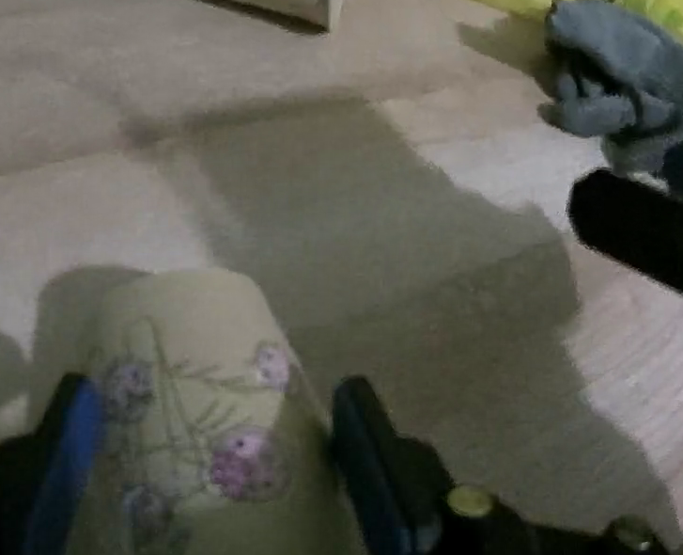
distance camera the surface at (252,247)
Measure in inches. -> 8.0
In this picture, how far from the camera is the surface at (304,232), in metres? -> 0.214
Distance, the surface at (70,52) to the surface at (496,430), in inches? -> 9.5
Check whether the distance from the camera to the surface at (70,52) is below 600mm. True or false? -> true
